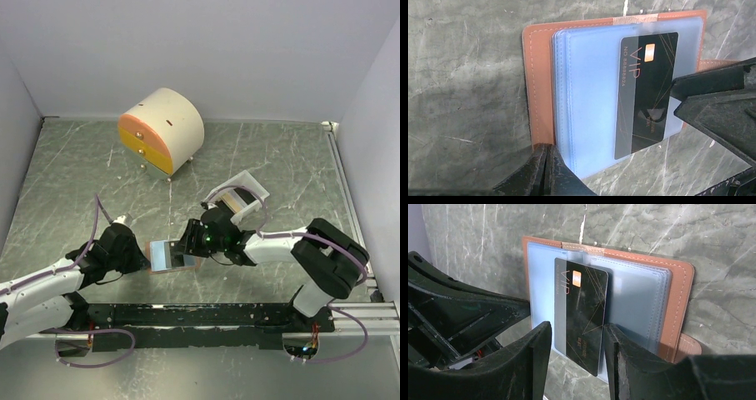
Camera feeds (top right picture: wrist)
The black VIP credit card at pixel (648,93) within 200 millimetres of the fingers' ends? Yes
